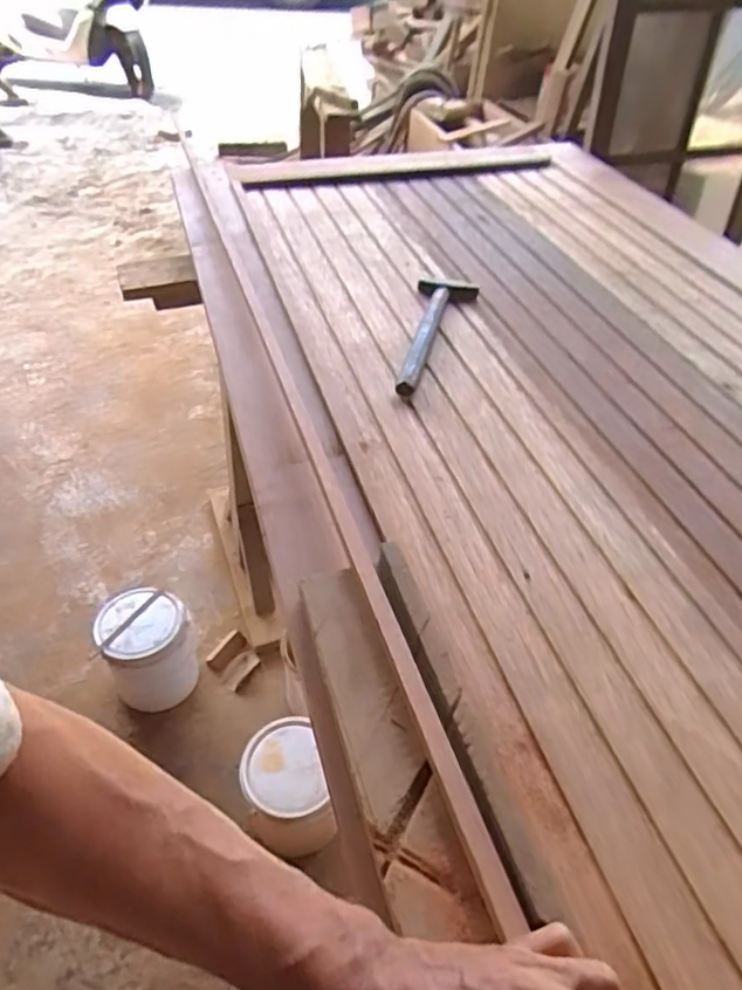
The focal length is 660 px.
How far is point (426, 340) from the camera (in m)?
0.884
